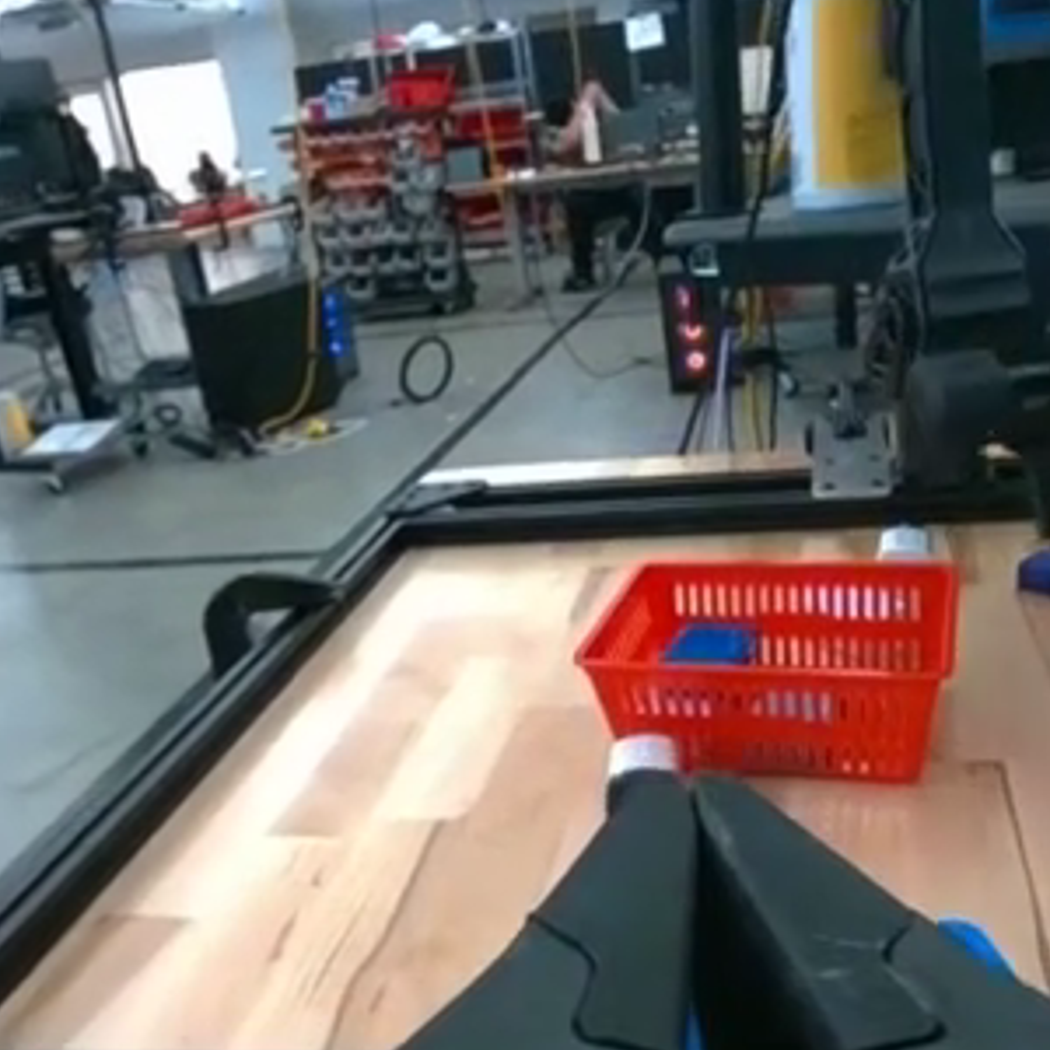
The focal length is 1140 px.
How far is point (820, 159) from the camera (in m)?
1.057
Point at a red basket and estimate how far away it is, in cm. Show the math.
Pixel: (820, 712)
Opposite edges: (579, 653), (949, 674)
Size in the image = √((949 - 579)² + (674 - 653)²) = 371 px
Actual size ≈ 15.3 cm
Distance from the camera = focal length · actual size / size in the image = 1140 · 15.3 / 371 = 47.0 cm
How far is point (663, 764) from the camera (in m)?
0.447
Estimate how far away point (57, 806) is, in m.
2.138
